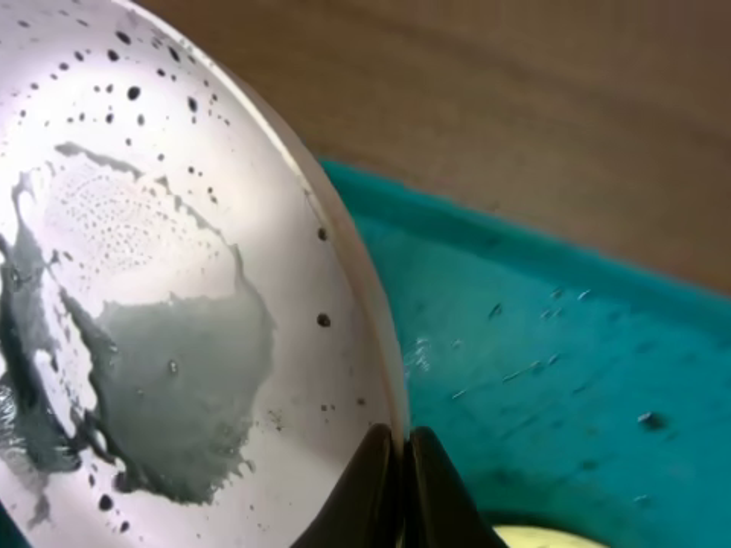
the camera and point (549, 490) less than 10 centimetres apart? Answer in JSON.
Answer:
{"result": false}
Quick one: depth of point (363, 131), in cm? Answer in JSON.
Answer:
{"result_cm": 23.3}
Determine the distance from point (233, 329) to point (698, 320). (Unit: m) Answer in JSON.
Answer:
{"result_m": 0.206}
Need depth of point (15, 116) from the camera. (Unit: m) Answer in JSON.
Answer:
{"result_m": 0.135}
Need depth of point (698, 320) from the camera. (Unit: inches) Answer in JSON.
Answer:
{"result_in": 8.4}
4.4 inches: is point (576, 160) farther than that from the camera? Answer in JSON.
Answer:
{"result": true}
